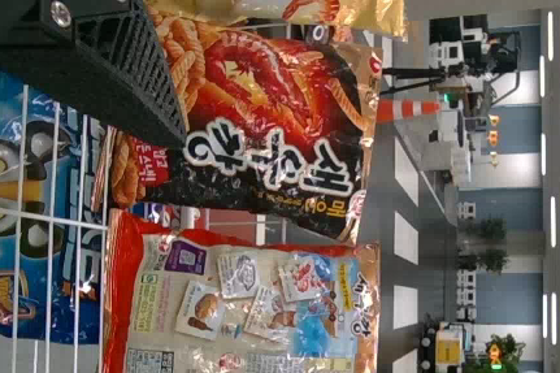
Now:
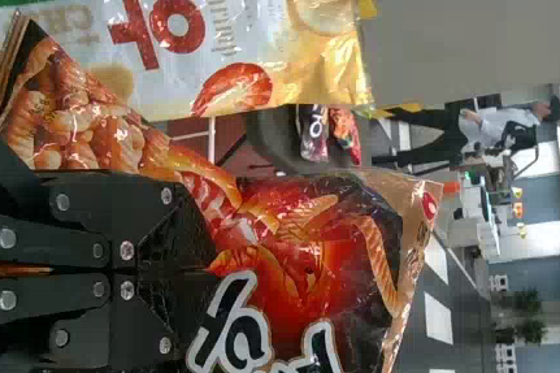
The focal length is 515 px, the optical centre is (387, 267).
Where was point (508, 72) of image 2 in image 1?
out of view
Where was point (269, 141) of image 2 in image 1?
hidden
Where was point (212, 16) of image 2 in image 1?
out of view
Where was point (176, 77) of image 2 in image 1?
out of view
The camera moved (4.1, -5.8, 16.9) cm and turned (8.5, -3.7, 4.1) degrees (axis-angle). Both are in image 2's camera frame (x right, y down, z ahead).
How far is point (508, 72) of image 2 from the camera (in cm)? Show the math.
Same point in image 1: out of view, so can't triangulate
Depth by eye ≈ 215.6 cm
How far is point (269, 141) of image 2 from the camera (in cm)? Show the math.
Same point in image 1: hidden, so can't triangulate
Depth by eye ≈ 100.8 cm
